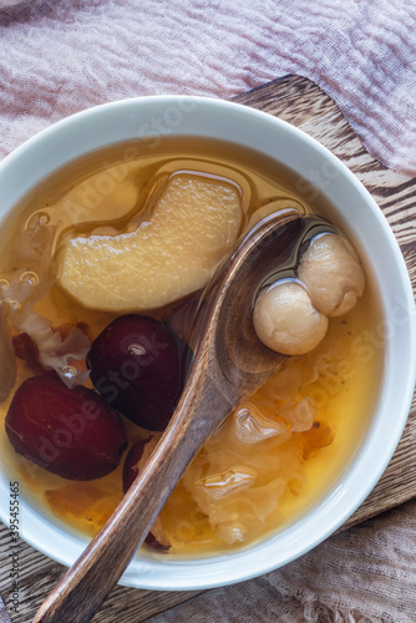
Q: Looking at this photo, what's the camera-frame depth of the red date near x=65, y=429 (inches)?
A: 10 inches, roughly.
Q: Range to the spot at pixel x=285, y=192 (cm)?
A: Its depth is about 25 centimetres.
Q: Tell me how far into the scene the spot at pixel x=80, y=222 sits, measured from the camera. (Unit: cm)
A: 25 centimetres from the camera.
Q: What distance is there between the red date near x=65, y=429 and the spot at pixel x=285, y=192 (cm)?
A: Around 9 centimetres, point to point.
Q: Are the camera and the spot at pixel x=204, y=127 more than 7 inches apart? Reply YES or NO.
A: YES.
